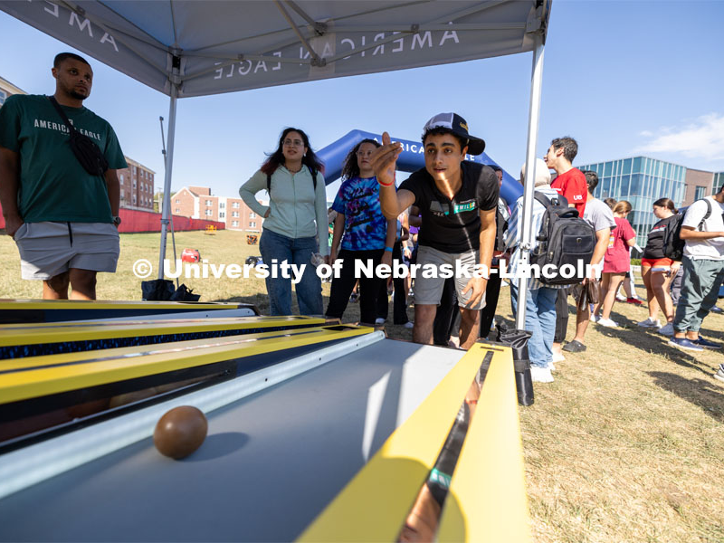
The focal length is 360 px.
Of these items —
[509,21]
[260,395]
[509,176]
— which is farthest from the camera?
[509,176]

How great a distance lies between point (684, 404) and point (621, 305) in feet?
20.0

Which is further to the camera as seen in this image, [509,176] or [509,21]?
[509,176]

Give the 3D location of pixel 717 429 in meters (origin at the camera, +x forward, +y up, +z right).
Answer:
(2.11, -0.93, 2.09)

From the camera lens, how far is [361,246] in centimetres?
314

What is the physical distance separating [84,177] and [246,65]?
2.29 meters

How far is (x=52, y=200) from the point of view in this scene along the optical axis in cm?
235

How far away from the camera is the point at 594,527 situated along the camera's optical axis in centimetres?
131

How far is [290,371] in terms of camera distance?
4.01 ft

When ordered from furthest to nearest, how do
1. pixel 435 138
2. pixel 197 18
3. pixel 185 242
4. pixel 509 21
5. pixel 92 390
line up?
pixel 185 242 → pixel 197 18 → pixel 509 21 → pixel 435 138 → pixel 92 390

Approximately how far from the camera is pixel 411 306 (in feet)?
22.2

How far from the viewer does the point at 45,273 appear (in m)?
2.39

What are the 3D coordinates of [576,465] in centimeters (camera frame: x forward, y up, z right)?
(170, -92, 101)

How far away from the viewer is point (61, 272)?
2.46 m

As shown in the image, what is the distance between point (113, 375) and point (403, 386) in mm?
787

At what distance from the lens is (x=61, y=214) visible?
2.37 meters

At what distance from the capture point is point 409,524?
1.70 ft

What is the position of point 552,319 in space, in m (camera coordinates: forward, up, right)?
(2.90, -0.39, 1.53)

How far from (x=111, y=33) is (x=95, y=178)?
1947 mm

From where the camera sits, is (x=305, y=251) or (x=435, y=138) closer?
(x=435, y=138)

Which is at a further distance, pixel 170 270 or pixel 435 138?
pixel 170 270

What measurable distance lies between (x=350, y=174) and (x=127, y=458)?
3046 mm

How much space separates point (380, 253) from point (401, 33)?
2.00m
